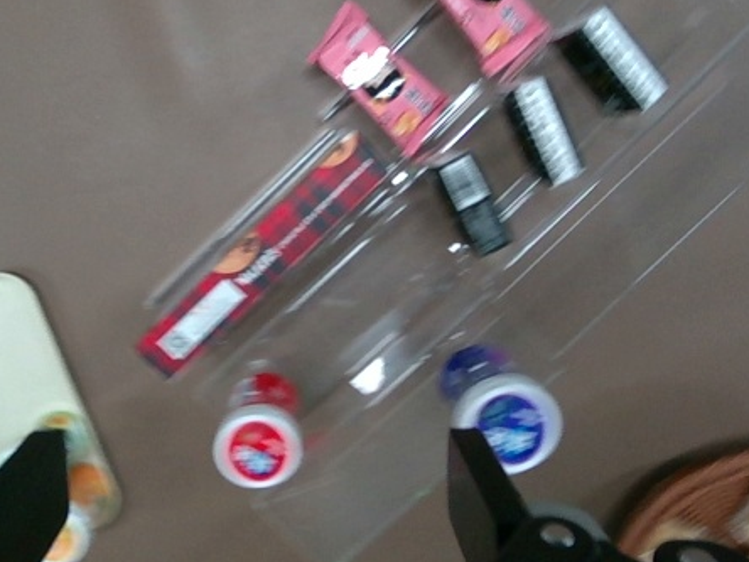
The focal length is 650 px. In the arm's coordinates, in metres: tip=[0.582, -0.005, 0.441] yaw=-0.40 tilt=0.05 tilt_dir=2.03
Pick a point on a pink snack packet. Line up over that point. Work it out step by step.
Pink snack packet: pixel (392, 91)
Where the gripper would land: (311, 240)
Offset right in the image ≈ 0.065 m
Offset up in the image ≈ 0.112 m
Image right, in the arm's axes = (cos(yaw), sin(yaw)) = (cos(-0.40), sin(-0.40)) = (0.921, -0.389)
Image up, in the arm's axes = (-sin(yaw), cos(yaw)) = (0.389, 0.921)
Move = offset right × image right + offset up × image up = 0.065 × (0.921, -0.389) + 0.112 × (0.389, 0.921) = (0.103, 0.078) m
New position = tip + move = (0.582, -0.005) + (0.103, 0.078) = (0.685, 0.073) m
Distance to move = √(0.103² + 0.078²) = 0.129 m
Lined up already (within 0.02 m)? 0.129 ≥ 0.02, so no
